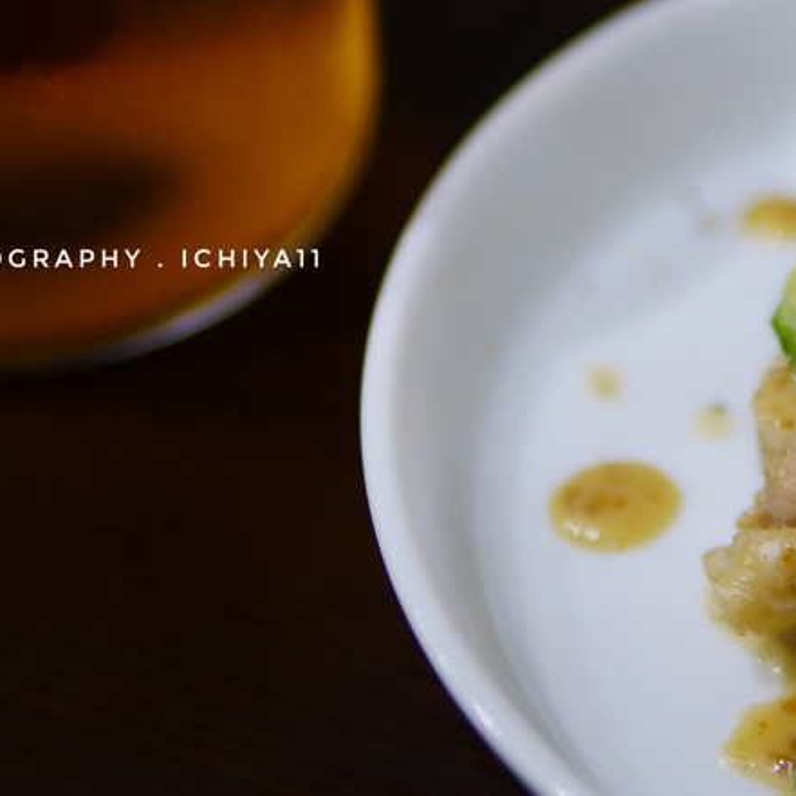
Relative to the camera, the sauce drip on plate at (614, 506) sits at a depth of 31 cm.
